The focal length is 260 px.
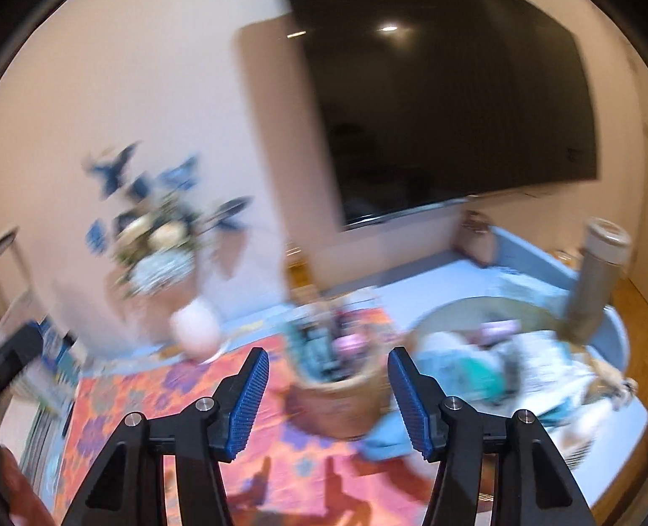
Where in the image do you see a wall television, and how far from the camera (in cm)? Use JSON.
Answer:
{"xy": [449, 106], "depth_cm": 33.5}

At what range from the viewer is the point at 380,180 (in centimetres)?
37.1

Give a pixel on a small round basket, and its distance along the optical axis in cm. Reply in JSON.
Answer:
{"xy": [344, 400], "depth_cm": 20.6}

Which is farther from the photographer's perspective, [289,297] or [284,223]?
[289,297]

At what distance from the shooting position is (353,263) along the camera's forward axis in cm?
54.1

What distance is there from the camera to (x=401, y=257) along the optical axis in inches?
22.06

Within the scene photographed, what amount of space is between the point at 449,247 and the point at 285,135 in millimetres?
442

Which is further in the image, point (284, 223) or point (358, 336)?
point (284, 223)

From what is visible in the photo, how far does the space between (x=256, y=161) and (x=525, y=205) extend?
69.8cm

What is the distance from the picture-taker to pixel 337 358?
0.763 feet

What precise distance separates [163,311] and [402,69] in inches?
25.61

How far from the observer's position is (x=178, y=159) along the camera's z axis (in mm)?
375

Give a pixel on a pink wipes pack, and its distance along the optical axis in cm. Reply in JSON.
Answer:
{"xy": [498, 329], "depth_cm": 25.1}

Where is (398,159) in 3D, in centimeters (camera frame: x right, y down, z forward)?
(11.2, -15.9, 36.2)

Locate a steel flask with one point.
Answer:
[596, 283]

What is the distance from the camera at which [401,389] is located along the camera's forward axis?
8.6 centimetres

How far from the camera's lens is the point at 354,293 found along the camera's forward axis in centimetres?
49.6

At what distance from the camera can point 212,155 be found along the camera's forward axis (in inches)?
15.33

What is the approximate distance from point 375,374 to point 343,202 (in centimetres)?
25.2

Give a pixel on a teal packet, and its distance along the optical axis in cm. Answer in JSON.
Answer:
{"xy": [479, 375], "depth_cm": 20.9}

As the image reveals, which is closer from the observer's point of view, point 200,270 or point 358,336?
point 358,336

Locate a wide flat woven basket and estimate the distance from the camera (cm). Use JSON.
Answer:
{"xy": [470, 308], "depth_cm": 32.1}

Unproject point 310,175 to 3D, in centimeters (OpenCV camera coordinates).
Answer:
(-2.4, -15.7, 44.5)
